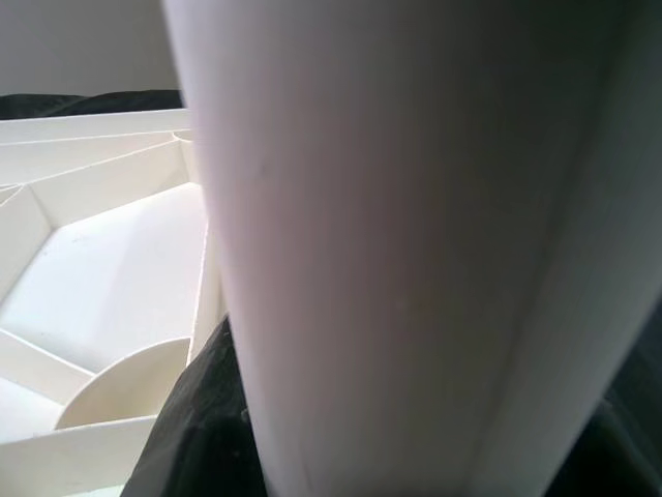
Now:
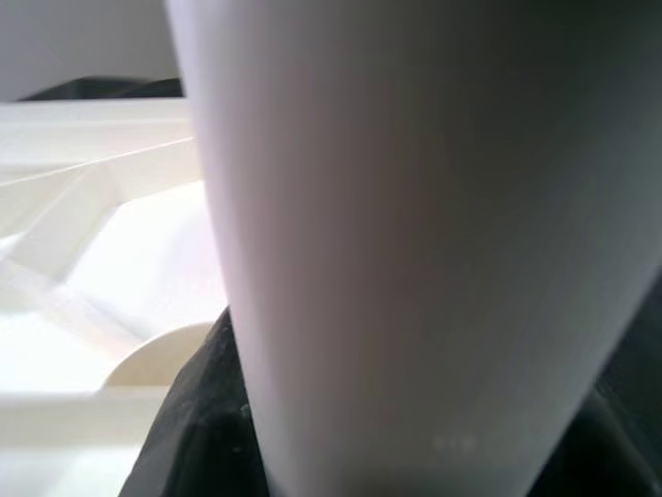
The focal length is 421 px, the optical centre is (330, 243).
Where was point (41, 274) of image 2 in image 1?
out of view
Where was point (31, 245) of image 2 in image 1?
out of view
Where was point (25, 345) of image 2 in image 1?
out of view
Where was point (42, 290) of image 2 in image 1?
out of view
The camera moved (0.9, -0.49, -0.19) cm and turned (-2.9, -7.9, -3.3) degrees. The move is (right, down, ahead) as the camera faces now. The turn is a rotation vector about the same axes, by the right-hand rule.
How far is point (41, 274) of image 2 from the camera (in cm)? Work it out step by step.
Match in image 1: out of view, so can't triangulate
Depth by eye ≈ 20.9 cm
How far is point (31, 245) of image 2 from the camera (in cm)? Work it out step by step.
Match in image 1: out of view, so can't triangulate
Depth by eye ≈ 22.5 cm
